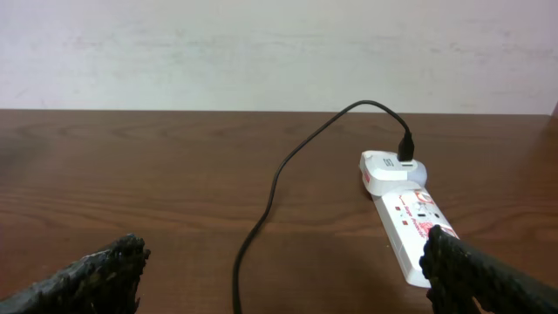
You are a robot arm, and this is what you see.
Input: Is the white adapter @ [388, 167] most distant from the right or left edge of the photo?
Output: left
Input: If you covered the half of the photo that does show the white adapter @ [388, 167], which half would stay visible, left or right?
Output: left
